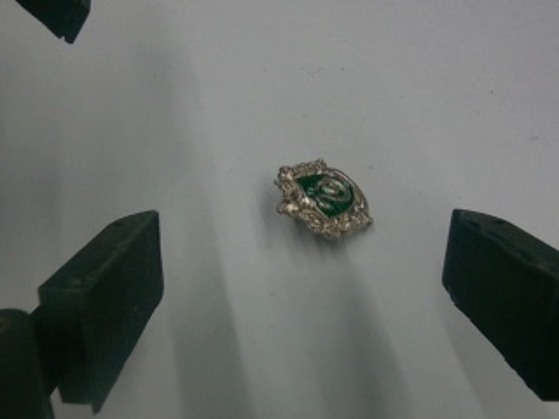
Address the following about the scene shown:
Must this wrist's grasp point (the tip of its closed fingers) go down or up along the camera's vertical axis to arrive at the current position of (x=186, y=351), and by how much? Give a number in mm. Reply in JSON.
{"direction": "down", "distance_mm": 36}

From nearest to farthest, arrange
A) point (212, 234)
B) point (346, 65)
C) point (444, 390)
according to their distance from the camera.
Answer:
1. point (444, 390)
2. point (212, 234)
3. point (346, 65)

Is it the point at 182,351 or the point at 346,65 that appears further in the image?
the point at 346,65

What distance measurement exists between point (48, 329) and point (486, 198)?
148 millimetres

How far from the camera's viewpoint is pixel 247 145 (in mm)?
154

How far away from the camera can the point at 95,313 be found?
0.205ft

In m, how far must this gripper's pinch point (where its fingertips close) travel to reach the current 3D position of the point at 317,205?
0.018

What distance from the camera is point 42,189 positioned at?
0.449 ft

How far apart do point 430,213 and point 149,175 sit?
0.107 m

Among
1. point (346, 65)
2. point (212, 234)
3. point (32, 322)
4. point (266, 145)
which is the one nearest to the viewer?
point (32, 322)

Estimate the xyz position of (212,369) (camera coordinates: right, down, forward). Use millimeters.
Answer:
(-20, 47, 110)

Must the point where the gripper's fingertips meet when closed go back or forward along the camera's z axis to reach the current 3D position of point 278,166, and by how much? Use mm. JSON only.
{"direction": "forward", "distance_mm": 36}

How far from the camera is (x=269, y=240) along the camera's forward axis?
0.133 m

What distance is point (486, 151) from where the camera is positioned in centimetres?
16.0

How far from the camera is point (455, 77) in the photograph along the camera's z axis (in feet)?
0.601

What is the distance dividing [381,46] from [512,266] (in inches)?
6.00

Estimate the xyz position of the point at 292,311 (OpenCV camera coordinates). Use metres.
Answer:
(0.004, 0.032, 0.120)

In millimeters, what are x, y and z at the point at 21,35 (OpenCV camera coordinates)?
(-125, -85, 180)

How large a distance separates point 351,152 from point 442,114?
0.049 meters

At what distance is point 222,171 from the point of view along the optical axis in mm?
146

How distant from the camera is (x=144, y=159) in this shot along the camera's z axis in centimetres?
14.7

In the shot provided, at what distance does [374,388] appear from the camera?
11.0 centimetres

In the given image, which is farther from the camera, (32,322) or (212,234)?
(212,234)

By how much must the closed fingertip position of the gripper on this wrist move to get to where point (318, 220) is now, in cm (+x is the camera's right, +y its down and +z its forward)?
(0.7, -0.3, 1.2)

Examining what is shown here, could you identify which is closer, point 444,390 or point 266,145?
point 444,390

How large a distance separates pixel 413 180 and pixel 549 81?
10.1cm

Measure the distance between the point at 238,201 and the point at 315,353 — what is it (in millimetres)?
59
